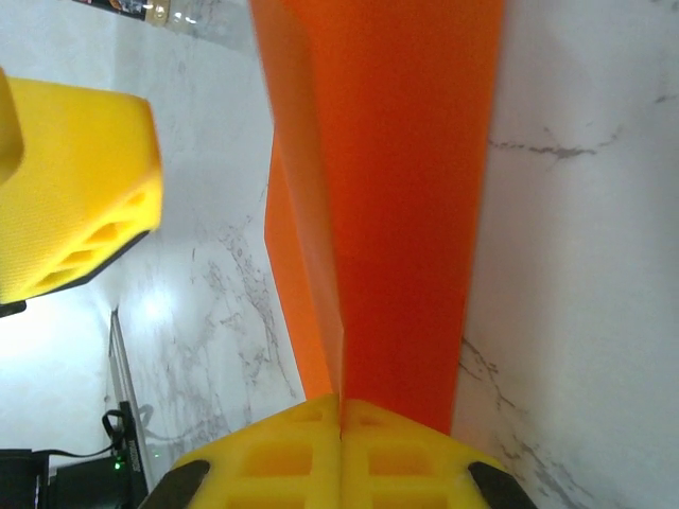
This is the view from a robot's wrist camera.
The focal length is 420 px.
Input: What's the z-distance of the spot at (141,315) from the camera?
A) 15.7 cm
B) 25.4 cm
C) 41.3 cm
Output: C)
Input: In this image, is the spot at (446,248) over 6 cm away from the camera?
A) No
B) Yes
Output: B)
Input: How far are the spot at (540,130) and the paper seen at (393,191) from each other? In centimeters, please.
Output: 2.8 cm
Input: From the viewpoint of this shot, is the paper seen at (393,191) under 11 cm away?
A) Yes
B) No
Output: A)
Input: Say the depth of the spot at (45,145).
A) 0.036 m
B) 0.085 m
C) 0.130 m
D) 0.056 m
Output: B)
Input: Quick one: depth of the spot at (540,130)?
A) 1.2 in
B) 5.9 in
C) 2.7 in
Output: C)
